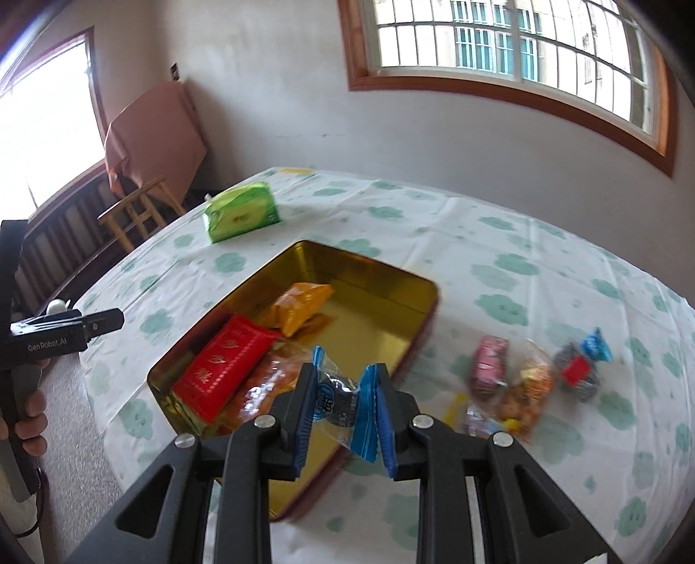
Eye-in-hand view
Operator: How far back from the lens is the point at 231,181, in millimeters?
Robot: Maybe 1950 millimeters.
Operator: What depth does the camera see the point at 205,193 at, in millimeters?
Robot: About 2290 millimeters.
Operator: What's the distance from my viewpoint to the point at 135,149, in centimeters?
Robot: Looks like 136.8 centimeters.
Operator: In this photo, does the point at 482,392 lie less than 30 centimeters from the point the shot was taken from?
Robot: Yes.
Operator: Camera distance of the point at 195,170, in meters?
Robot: It's 1.826 meters away.
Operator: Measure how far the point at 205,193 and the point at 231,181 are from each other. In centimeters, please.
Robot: Looks like 56.5 centimeters.
